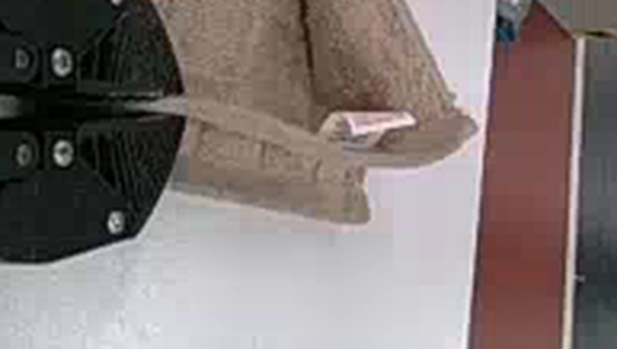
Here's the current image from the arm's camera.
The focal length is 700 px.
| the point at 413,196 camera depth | 13.4 inches |
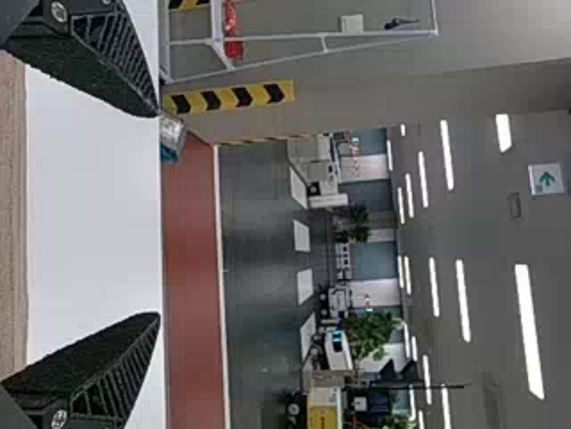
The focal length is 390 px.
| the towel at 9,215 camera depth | 13.4 inches |
